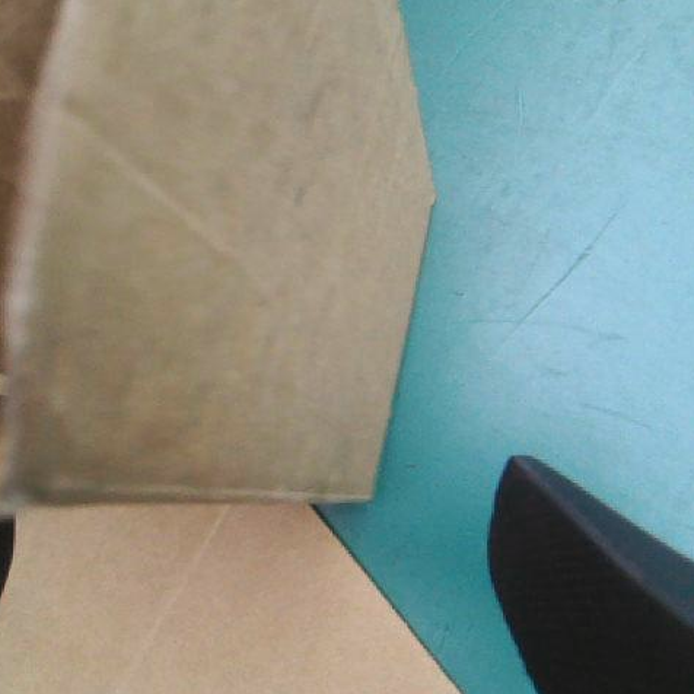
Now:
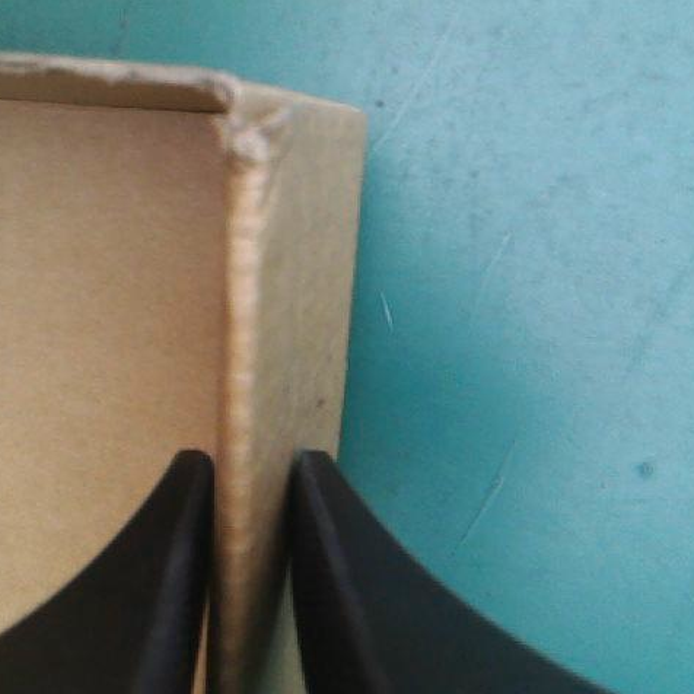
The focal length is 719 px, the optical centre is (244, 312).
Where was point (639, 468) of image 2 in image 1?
out of view
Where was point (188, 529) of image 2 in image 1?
on the gripper
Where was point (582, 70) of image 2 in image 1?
out of view
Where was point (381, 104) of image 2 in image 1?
out of view
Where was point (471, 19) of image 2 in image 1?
out of view
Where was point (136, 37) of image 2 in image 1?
out of view
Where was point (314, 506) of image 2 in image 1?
on the gripper
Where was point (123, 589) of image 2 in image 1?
on the gripper
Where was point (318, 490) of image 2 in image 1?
on the gripper
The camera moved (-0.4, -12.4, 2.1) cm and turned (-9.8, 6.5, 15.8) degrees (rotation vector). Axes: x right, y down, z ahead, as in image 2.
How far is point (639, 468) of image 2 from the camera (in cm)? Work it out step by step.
Same point in image 1: out of view, so can't triangulate
Estimated depth ≈ 18.8 cm
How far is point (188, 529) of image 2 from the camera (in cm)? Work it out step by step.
Same point in image 1: it moves with the camera, so can't triangulate
Estimated depth ≈ 9.2 cm
